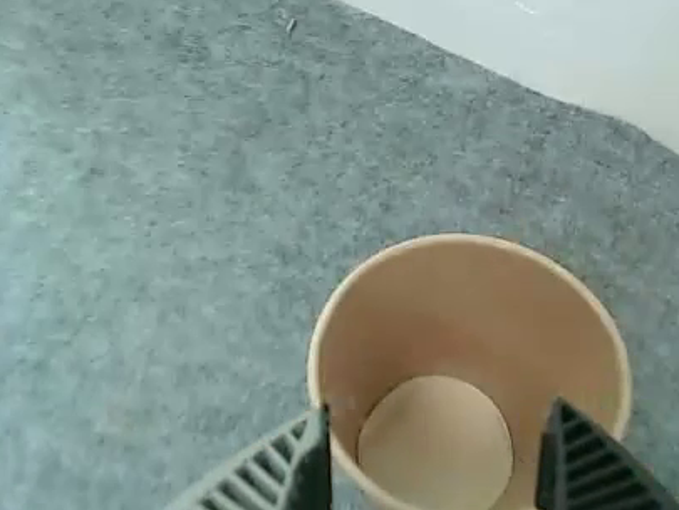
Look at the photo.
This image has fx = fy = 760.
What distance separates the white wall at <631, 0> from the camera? Approximately 27.3 centimeters.
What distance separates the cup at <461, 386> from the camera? Approximately 24.6 centimeters.
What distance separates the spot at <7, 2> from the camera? Approximately 32.4 centimeters.
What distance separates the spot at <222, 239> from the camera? Approximately 28.1 centimeters.
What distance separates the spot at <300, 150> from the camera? Approximately 30.0 centimeters.
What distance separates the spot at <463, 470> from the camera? Approximately 23.9 centimeters.
